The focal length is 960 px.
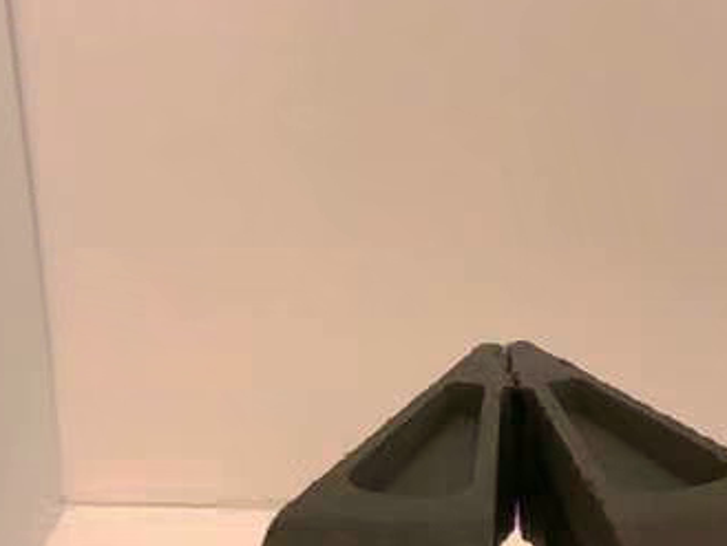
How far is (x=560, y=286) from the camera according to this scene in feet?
2.029

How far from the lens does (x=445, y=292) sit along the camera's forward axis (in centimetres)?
62.8

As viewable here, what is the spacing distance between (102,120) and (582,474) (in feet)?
1.822

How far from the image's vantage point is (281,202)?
61.3cm

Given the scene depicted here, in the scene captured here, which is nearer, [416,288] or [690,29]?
[690,29]

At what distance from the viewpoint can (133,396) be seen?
68.4 cm

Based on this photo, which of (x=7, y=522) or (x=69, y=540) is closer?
(x=7, y=522)

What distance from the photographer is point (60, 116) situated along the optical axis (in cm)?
60.7

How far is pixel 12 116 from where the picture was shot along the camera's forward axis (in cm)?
60.1

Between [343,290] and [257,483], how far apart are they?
0.550 feet

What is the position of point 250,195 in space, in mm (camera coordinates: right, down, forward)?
(-70, -50, 614)

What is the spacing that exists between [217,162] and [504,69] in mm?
188

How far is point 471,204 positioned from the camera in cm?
60.1

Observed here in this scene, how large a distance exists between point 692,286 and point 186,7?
0.362 m

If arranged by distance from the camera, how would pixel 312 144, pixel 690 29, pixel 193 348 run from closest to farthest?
pixel 690 29
pixel 312 144
pixel 193 348

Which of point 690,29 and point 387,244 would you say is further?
point 387,244

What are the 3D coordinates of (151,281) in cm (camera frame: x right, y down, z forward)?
(-13.8, 0.5, 64.6)

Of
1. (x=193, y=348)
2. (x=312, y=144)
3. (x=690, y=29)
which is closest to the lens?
(x=690, y=29)

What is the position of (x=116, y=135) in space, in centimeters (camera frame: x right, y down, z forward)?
(-15.3, -8.6, 60.8)

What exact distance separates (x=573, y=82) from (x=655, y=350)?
0.634 ft

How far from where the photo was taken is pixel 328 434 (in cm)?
68.2

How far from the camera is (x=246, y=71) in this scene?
58.2cm

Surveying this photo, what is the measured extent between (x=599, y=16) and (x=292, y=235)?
0.771 feet
